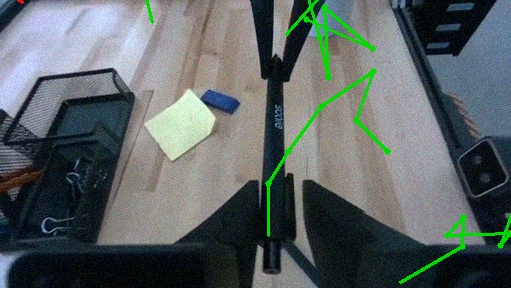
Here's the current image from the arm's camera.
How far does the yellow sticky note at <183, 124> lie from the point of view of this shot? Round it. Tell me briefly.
It's roughly 13 inches from the lens.

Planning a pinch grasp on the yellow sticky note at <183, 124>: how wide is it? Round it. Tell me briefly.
Roughly 3 inches.

